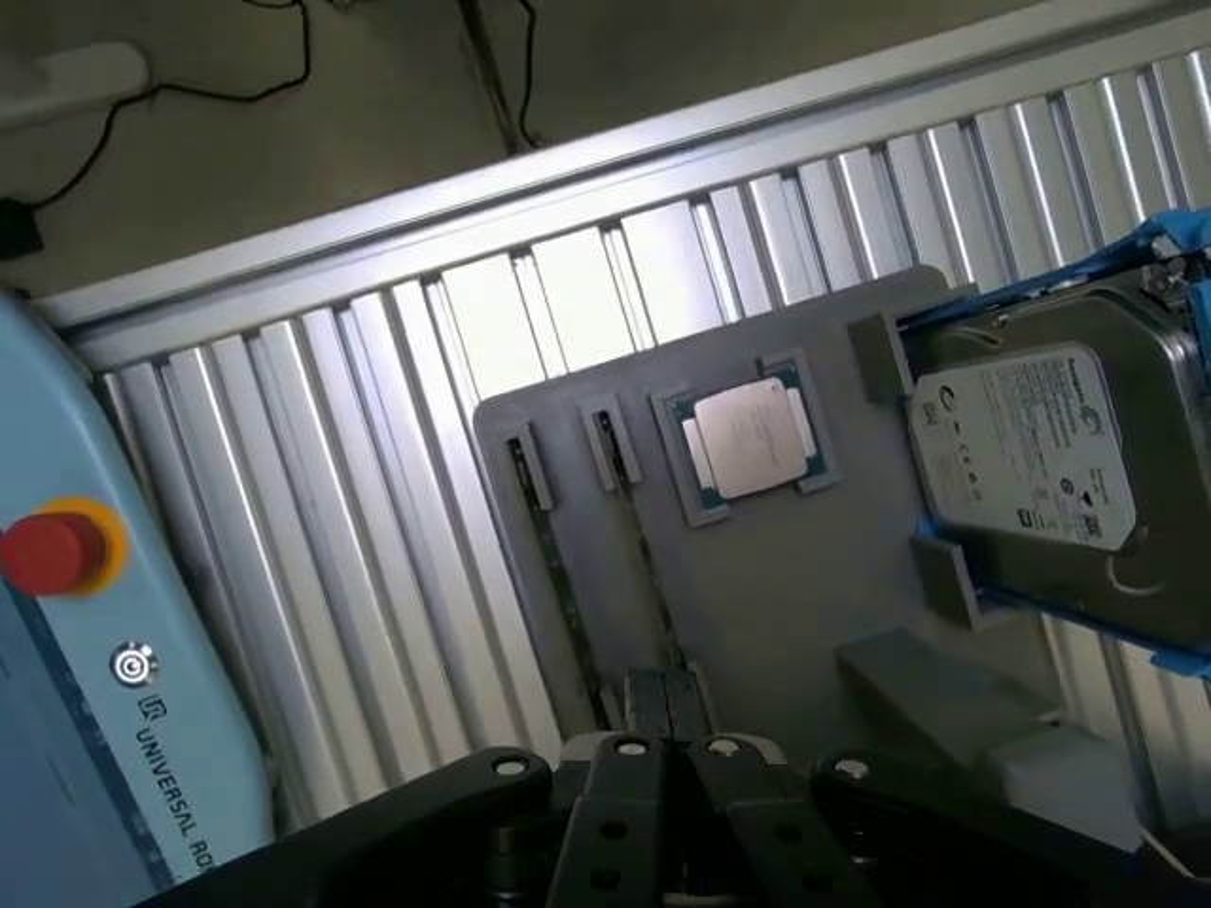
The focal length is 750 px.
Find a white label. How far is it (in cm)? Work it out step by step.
Location: (1015, 434)
Opposite edges: (999, 360), (1038, 536)
Apparent size = sqrt((1038 - 999)^2 + (536 - 360)^2) = 180 px
Physical size ≈ 5.8 cm
Depth = focal length * physical size / apparent size = 750 * 5.8 / 180 = 24.2 cm
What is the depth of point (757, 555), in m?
0.31
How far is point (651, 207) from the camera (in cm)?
31.9
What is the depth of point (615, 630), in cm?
31.3
